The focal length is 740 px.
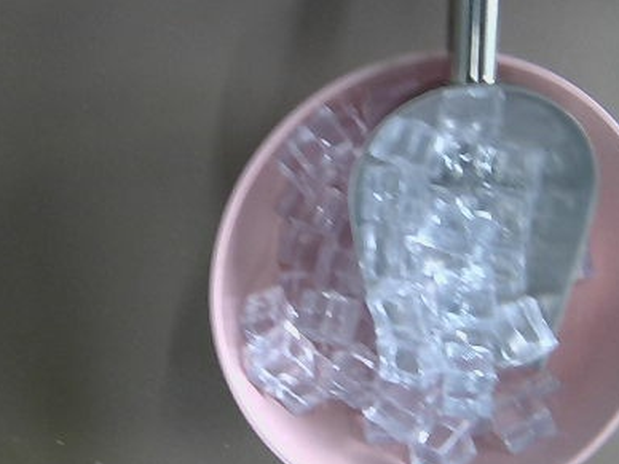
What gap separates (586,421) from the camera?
352mm

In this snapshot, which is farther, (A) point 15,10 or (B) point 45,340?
(B) point 45,340

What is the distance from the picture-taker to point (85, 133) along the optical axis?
0.371m

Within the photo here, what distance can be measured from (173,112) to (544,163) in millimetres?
183

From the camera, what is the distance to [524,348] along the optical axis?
1.107 feet

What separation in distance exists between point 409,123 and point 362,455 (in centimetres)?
15.9

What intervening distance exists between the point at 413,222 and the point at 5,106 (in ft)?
0.695

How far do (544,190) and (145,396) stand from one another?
227 mm

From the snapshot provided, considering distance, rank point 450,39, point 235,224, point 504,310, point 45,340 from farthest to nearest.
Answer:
point 45,340, point 504,310, point 235,224, point 450,39

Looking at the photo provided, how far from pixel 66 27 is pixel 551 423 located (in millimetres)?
303

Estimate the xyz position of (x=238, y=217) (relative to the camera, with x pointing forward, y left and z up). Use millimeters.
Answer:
(306, 30, 6)

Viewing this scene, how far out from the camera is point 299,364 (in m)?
0.344

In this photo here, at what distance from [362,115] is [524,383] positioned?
0.489ft

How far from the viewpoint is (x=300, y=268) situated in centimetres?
37.8

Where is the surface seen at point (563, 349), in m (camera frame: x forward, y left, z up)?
(0.385, -0.126, -0.058)

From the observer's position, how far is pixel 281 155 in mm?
335

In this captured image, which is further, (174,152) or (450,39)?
(174,152)

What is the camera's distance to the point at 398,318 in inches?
12.98

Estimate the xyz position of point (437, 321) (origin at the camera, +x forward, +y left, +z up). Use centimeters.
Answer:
(33.1, -5.5, -3.9)

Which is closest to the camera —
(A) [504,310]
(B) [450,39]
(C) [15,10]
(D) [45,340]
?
(B) [450,39]

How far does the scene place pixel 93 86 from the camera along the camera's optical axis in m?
0.369

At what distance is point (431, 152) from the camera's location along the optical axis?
319 mm
